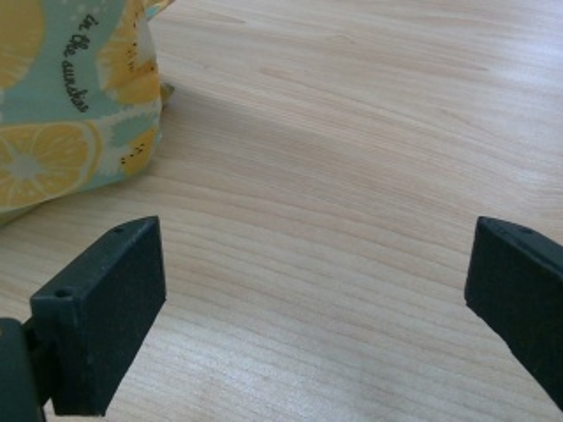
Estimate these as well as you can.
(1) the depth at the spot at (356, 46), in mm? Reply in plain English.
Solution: The camera sees the spot at (356, 46) at a depth of 269 millimetres.
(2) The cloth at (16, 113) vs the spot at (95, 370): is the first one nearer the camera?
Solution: nope
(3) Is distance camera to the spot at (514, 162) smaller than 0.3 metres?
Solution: yep
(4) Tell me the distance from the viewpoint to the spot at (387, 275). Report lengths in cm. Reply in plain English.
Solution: The spot at (387, 275) appears at a camera distance of 16.1 centimetres.
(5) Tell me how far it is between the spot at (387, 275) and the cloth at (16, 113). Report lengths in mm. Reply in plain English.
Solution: A straight line from the spot at (387, 275) to the cloth at (16, 113) would be 160 millimetres long.
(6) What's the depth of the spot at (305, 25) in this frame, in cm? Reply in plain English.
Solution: Along the camera's viewing axis, the spot at (305, 25) is 28.5 centimetres out.
